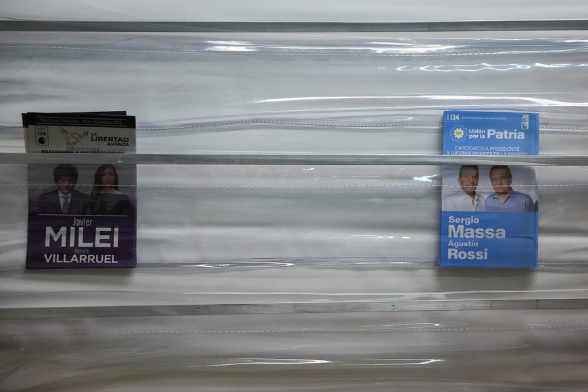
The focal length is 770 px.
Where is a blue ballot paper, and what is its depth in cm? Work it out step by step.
Position in the image: (489, 191)
Edges: (488, 267), (489, 111)
Apparent size = √((489 − 488)² + (267 − 111)²) = 156 px
Real size ≈ 19.0 cm
Depth = focal length × real size / apparent size = 770 × 19.0 / 156 = 93.8 cm
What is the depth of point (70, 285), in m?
0.934
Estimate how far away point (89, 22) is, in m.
0.923
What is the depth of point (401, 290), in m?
0.952
